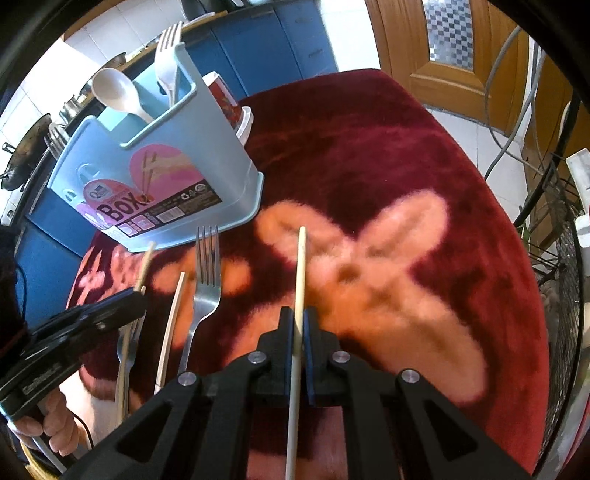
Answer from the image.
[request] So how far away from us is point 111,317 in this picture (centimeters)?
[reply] Approx. 10.5 centimeters.
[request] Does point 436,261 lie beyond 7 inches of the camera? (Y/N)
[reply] N.
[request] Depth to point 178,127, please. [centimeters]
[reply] Approx. 10.2 centimeters.
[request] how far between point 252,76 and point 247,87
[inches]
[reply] Approx. 2.2 inches.
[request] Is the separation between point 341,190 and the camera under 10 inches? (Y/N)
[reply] Y.
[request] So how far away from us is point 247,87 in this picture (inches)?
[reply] Approx. 28.5 inches.
